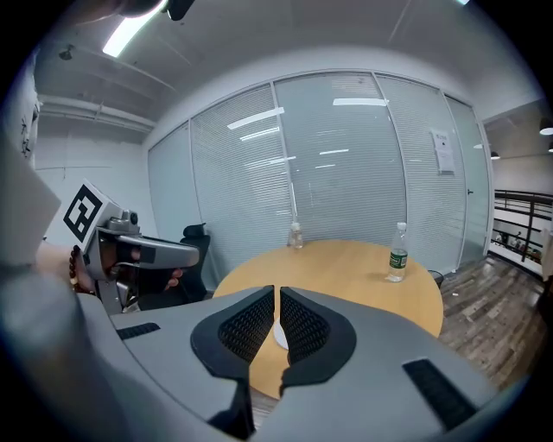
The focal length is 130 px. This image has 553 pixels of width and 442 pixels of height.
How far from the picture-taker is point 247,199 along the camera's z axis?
4.000ft

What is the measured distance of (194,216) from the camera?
1.39 metres

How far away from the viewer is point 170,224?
1.53 meters

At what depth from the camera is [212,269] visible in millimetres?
1480

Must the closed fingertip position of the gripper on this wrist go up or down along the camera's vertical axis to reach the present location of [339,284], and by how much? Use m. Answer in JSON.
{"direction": "down", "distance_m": 0.195}

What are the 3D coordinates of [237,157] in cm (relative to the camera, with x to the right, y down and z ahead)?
(-39.4, -62.3, 116.9)

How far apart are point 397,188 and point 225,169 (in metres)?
1.65

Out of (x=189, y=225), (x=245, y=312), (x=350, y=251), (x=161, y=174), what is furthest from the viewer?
(x=161, y=174)

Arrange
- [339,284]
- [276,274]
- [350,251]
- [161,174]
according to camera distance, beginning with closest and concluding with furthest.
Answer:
[339,284] < [276,274] < [350,251] < [161,174]

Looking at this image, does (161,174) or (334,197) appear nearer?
(334,197)

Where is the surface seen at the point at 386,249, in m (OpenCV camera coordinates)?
(0.637, 0.167, 0.627)

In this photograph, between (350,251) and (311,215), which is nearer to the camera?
(350,251)

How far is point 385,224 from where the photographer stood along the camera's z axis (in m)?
0.98

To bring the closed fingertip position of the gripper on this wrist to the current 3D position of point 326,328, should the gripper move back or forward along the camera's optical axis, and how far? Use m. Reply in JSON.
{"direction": "back", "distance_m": 0.055}

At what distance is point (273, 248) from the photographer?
125.1 cm

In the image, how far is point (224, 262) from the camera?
1.41 meters

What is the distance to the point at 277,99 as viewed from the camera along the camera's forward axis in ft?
3.25

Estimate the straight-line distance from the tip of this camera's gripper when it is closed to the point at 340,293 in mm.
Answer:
434

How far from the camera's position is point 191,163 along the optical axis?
129.1 centimetres

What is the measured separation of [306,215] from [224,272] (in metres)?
1.16

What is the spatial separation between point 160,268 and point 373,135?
4.906 ft

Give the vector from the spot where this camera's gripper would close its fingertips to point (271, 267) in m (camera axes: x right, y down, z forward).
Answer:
(-0.026, 0.202, 0.598)

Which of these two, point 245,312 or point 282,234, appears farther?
point 282,234

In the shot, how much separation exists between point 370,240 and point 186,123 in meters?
2.47

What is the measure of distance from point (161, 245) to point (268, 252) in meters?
0.85

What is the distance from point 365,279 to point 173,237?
2.14m

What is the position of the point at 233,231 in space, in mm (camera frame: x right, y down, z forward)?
(-455, 107, 1311)
